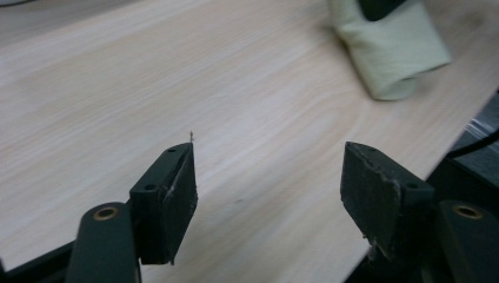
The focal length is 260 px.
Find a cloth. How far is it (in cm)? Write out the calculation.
Pixel: (391, 53)
Endpoints: (351, 57), (428, 15)
Span in pixels = sqrt((428 - 351)^2 + (57 - 15)^2) = 88 px
Physical span: about 5.7 cm
Depth = focal length * physical span / span in pixels = 260 * 5.7 / 88 = 16.8 cm
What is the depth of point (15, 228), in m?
0.108
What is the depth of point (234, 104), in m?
0.154
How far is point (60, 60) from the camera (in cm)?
15.1
